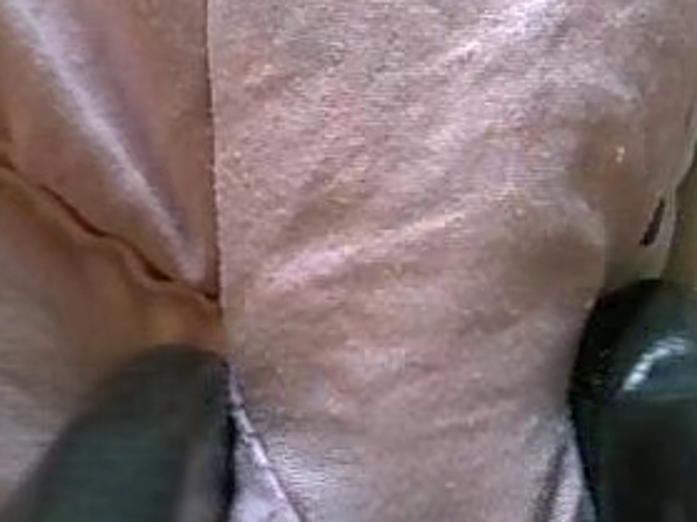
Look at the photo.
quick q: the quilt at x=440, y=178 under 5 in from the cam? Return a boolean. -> True
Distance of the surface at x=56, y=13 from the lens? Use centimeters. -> 9 cm, roughly.
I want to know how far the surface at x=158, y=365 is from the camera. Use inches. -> About 4 in from the camera.
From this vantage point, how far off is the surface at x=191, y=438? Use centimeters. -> 8 cm or so.
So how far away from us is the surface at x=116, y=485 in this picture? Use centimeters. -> 7 cm from the camera.
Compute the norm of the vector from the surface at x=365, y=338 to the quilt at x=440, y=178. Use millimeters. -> Close to 15 mm.
